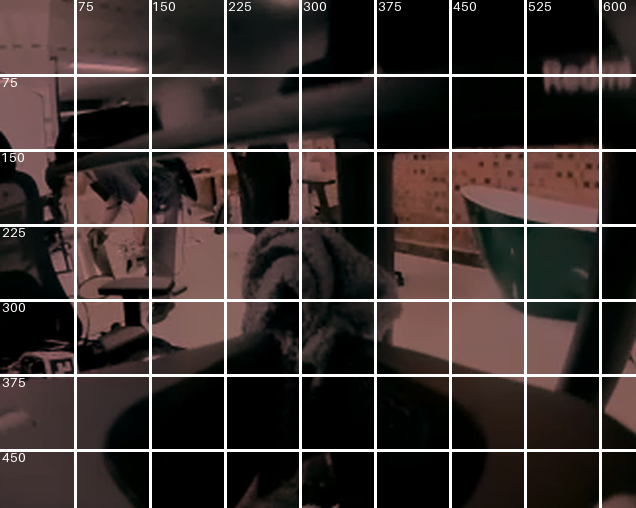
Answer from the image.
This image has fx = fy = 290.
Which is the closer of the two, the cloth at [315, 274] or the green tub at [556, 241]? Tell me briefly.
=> The closer one is the cloth.
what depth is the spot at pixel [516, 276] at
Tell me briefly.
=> I'd estimate 1.53 m.
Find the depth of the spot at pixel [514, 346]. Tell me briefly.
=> 1.37 m.
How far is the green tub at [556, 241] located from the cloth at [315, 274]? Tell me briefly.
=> Best guess: 1.69 m.
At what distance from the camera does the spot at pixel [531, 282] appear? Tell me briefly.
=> Its depth is about 1.47 m.
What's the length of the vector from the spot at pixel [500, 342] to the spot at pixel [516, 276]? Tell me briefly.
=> I'd say 0.39 m.
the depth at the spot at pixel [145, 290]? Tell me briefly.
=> Depth: 0.74 m.
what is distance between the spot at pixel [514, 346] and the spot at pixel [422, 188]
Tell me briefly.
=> I get 1.41 m.
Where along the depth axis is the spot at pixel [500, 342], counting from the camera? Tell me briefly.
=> 1.42 m, roughly.
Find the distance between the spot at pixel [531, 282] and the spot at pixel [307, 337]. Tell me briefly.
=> Roughly 1.81 m in a straight line.
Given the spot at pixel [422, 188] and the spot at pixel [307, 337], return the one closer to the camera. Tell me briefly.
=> The closer one is the spot at pixel [307, 337].
